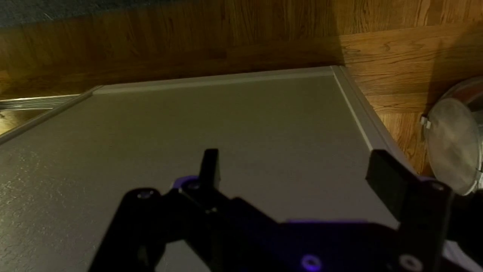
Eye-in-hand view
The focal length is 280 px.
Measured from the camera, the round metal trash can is 46.4 inches away.
